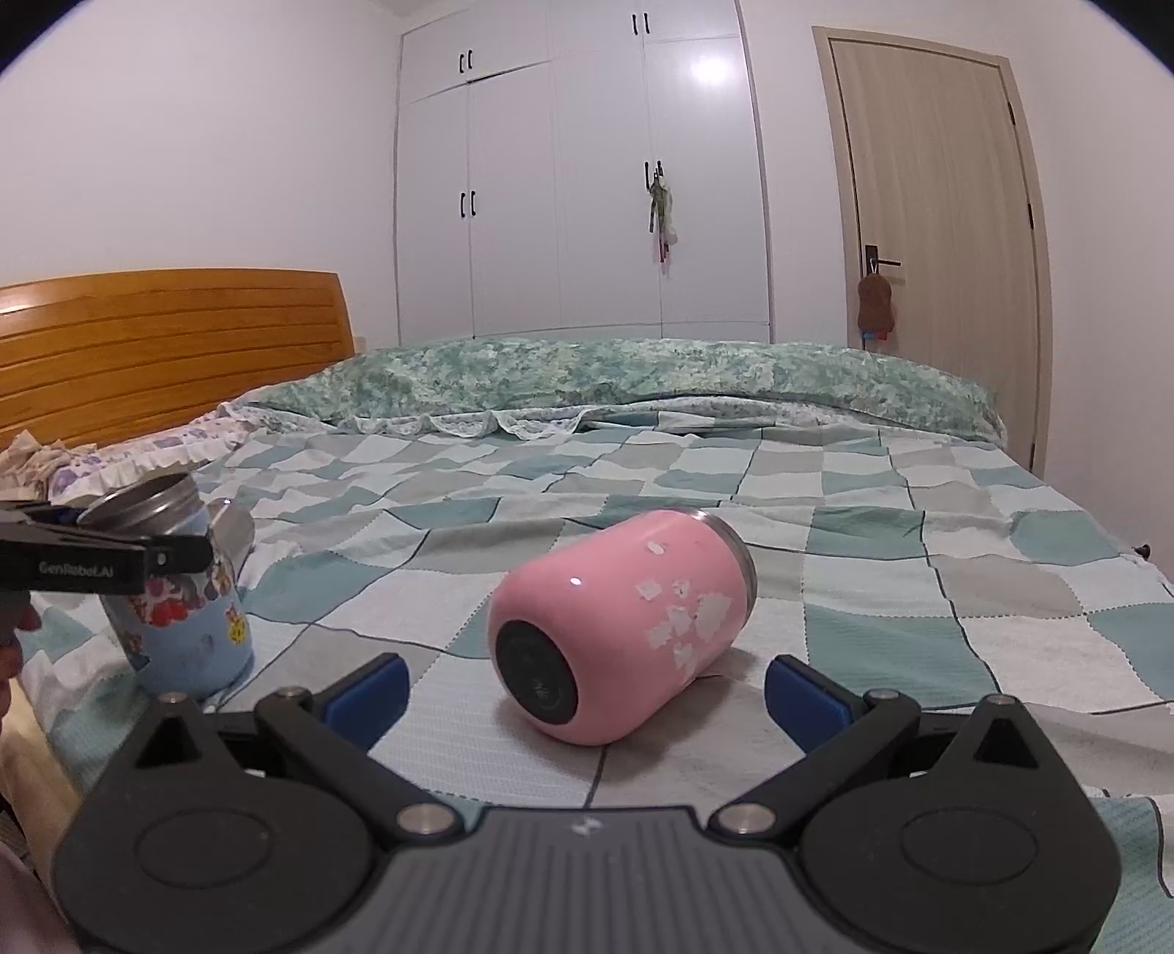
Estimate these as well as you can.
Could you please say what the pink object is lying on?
The checked bedspread
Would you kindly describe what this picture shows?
In a bedroom, a pink container lies on its side on a bed with a checked cover, in front of an open black gripper, while another gripper at the left is by a light blue container with stickers.
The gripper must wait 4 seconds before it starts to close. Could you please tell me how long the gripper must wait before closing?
4 seconds
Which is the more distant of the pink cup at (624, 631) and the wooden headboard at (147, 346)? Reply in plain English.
The wooden headboard is further.
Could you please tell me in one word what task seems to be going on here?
Grasping
